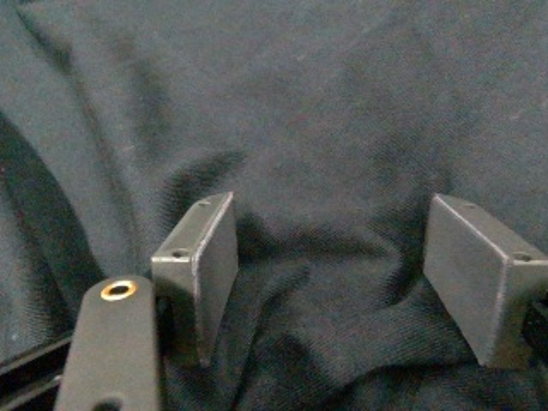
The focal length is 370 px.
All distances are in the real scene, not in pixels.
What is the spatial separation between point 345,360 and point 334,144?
72mm

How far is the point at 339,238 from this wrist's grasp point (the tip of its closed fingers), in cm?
0.7

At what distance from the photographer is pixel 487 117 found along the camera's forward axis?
0.423 ft

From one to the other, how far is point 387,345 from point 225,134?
90 millimetres

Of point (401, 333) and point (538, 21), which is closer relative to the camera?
point (401, 333)

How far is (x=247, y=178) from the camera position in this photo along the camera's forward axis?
0.408ft

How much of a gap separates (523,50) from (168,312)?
0.543ft

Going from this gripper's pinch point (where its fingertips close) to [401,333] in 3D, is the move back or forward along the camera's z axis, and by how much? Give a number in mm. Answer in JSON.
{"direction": "back", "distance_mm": 21}

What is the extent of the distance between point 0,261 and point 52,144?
5.6 cm

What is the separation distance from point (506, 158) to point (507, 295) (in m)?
0.068

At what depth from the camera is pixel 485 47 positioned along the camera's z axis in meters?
0.149

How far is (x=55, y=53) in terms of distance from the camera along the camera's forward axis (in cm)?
17.7

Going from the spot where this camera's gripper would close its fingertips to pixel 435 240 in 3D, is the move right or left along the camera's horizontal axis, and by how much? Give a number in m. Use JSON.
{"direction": "right", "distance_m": 0.026}

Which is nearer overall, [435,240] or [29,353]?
[29,353]

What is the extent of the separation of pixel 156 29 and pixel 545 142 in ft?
0.553

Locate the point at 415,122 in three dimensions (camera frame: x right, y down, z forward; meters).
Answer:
(0.050, -0.029, 0.129)

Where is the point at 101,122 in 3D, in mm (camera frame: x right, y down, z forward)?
(-65, -31, 143)

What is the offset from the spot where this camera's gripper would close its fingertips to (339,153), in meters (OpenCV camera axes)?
(0.008, -0.024, 0.015)

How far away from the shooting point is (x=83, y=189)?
0.438ft

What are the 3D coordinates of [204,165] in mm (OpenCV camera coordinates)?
(-23, -13, 126)

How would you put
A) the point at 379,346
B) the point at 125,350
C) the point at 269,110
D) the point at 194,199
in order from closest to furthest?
the point at 125,350 → the point at 379,346 → the point at 194,199 → the point at 269,110

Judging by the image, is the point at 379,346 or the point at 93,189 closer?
the point at 379,346

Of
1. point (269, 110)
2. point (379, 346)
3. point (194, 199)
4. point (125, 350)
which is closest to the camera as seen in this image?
point (125, 350)

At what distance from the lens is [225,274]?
0.286 ft

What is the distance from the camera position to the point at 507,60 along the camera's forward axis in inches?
5.70

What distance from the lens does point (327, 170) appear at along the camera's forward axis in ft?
0.407

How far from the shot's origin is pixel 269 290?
0.102 m
